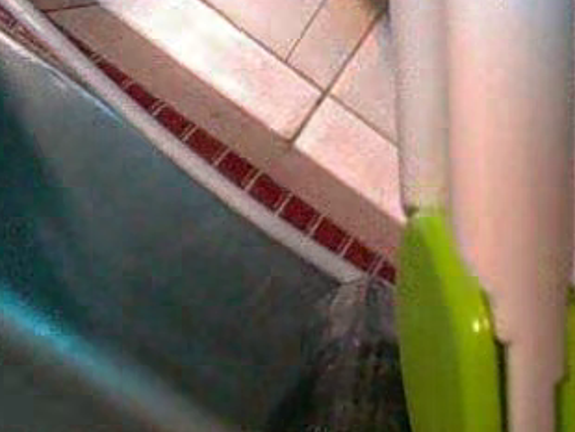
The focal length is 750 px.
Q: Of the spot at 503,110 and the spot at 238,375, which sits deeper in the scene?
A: The spot at 238,375
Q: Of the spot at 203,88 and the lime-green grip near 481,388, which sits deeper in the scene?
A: The spot at 203,88
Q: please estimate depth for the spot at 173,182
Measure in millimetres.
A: 371 mm
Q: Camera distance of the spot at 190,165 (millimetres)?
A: 367 mm
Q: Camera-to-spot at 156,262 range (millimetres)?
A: 386 mm
